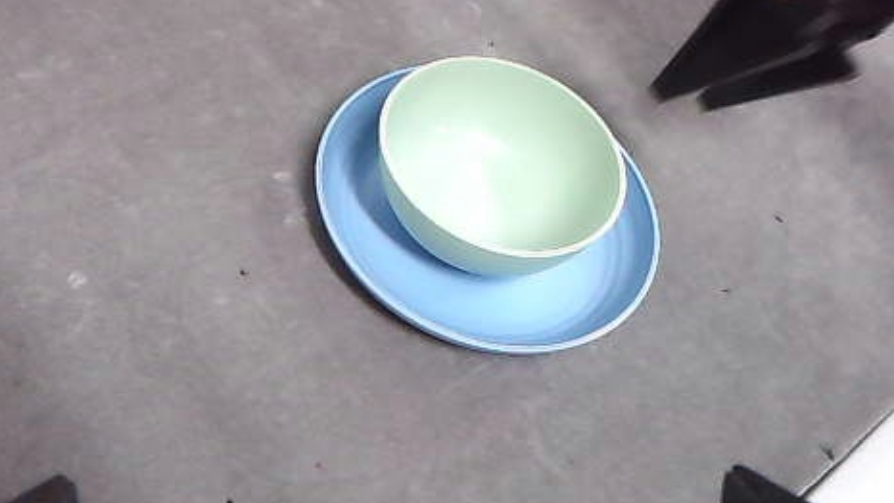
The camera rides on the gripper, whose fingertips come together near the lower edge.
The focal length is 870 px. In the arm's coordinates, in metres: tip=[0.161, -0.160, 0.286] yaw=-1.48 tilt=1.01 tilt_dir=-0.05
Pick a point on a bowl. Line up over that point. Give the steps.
Bowl: at (501, 164)
Going straight down, the gripper lands: below the picture
Error right in the picture ≈ 0.112 m
Error up in the picture ≈ 0.321 m
Picture right, in the arm's axes = (cos(yaw), sin(yaw)) = (cos(-1.48), sin(-1.48)) = (0.091, -0.996)
Picture up, in the arm's axes = (-sin(yaw), cos(yaw)) = (0.996, 0.091)
Move = error right × picture right + error up × picture up = 0.112 × (0.091, -0.996) + 0.321 × (0.996, 0.091) = (0.330, -0.082) m
Goal = tip + move = (0.161, -0.160) + (0.330, -0.082) = (0.491, -0.242) m
Length of the move = √(0.330² + (-0.082)²) = 0.340 m
Lined up to begin with (within 0.02 m)? 0.340 ≥ 0.02, so no
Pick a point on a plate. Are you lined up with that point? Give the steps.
Plate: at (580, 298)
Going straight down, the gripper lands: below the picture
Error right in the picture ≈ 0.152 m
Error up in the picture ≈ 0.232 m
Picture right, in the arm's axes = (cos(yaw), sin(yaw)) = (cos(-1.48), sin(-1.48)) = (0.091, -0.996)
Picture up, in the arm's axes = (-sin(yaw), cos(yaw)) = (0.996, 0.091)
Move = error right × picture right + error up × picture up = 0.152 × (0.091, -0.996) + 0.232 × (0.996, 0.091) = (0.245, -0.130) m
Goal = tip + move = (0.161, -0.160) + (0.245, -0.130) = (0.406, -0.290) m
Length of the move = √(0.245² + (-0.130)²) = 0.277 m
Lined up (within 0.02 m)? 0.277 ≥ 0.02, so no
